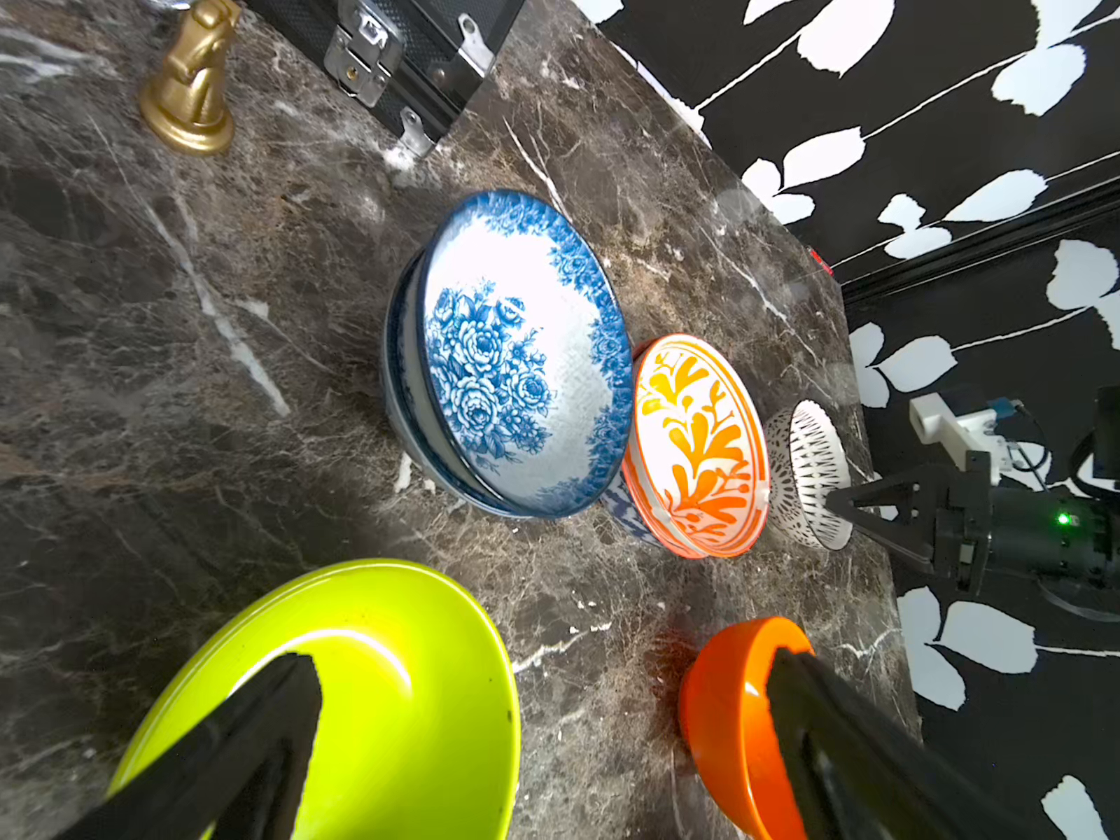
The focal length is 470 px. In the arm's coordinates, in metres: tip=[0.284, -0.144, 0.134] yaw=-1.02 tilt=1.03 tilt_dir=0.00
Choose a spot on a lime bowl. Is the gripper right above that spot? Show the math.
Lime bowl: pixel (437, 729)
Spot straight below the gripper: (351, 637)
Offset right in the image: about 0.036 m
Offset up in the image: about -0.031 m
Image right, in the arm's axes = (cos(yaw), sin(yaw)) = (cos(-1.02), sin(-1.02)) = (0.523, -0.852)
Image up, in the arm's axes = (-sin(yaw), cos(yaw)) = (0.852, 0.523)
Move = offset right * image right + offset up * image up = 0.036 * (0.523, -0.852) + (-0.031) * (0.852, 0.523) = (-0.008, -0.047) m
Goal = tip + move = (0.284, -0.144) + (-0.008, -0.047) = (0.276, -0.191) m
Length of the move = sqrt((-0.008)^2 + (-0.047)^2) = 0.048 m
Lined up (within 0.02 m)? 0.048 >= 0.02, so no
